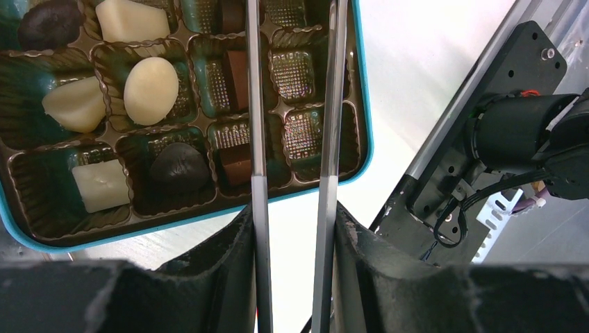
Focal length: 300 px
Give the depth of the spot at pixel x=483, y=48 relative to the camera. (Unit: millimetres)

Roughly 261 millimetres.

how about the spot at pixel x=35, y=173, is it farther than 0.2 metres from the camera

no

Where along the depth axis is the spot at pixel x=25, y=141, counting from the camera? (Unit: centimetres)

That's 14.0 centimetres.

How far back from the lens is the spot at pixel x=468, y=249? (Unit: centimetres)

About 28.5 centimetres from the camera.

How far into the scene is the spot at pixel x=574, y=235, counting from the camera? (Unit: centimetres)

It's 33.2 centimetres away.

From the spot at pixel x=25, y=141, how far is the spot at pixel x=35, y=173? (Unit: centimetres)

approx 1.6 centimetres

